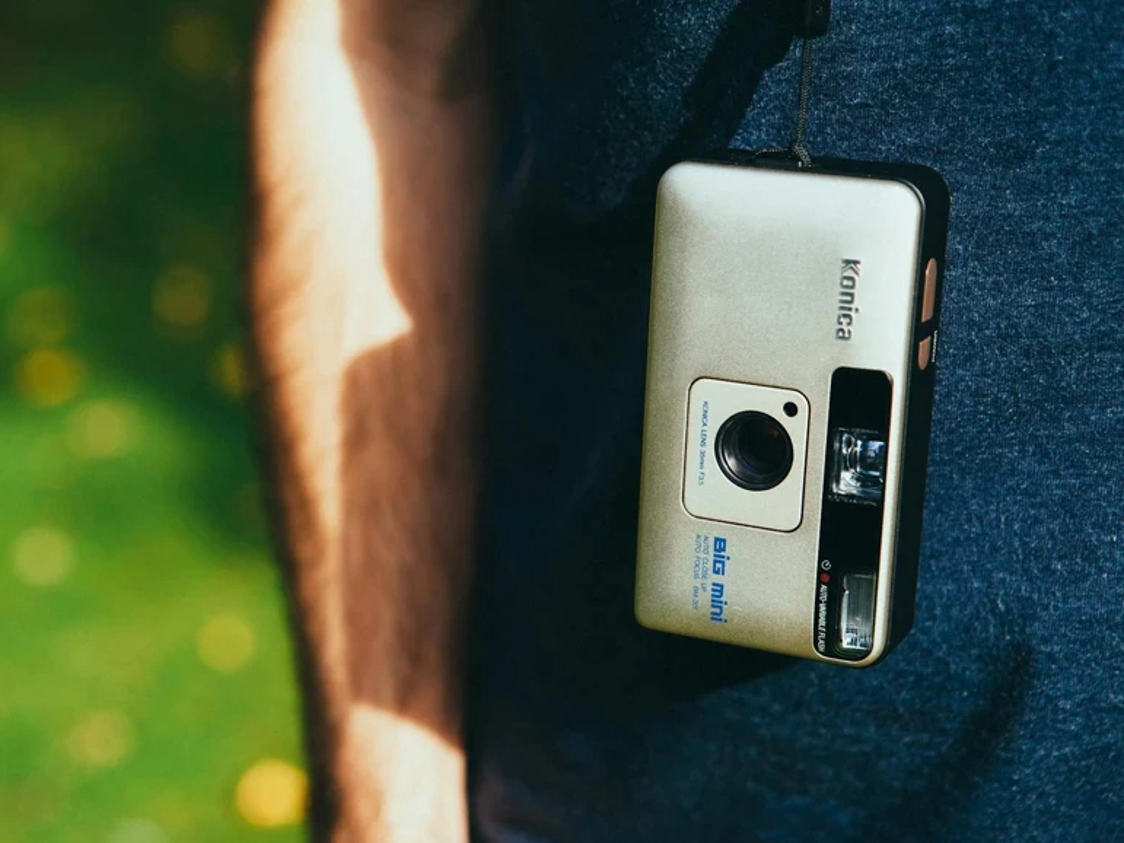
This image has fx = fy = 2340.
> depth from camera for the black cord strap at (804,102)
I'd estimate 55.1 cm.
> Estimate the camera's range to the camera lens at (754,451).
Depth: 57.1 cm.
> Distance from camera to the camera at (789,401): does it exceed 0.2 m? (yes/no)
Yes.
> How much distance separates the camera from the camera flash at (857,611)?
About 56.3 cm.
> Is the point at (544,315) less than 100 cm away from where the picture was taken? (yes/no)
Yes.
